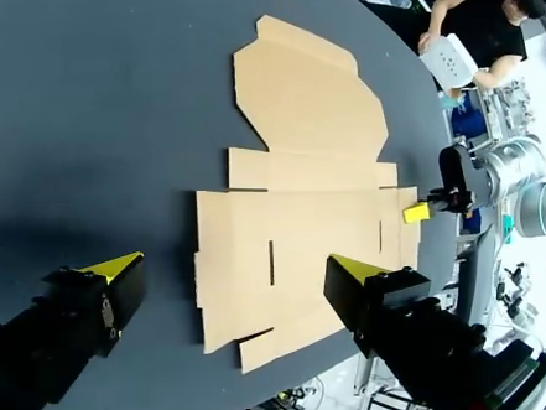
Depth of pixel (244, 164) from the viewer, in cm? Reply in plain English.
Along the camera's viewing axis, pixel (244, 164) is 23.2 centimetres out.

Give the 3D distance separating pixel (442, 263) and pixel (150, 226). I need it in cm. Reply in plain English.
A string stretched from pixel (442, 263) to pixel (150, 226) would measure 67.8 centimetres.

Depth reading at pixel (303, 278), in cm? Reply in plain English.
The range from the camera to pixel (303, 278) is 26.9 centimetres.

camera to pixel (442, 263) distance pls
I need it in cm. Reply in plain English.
The camera's distance to pixel (442, 263) comes out to 57.0 centimetres.

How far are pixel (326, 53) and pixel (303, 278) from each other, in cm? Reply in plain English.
The distance from pixel (326, 53) to pixel (303, 278) is 29.8 centimetres.

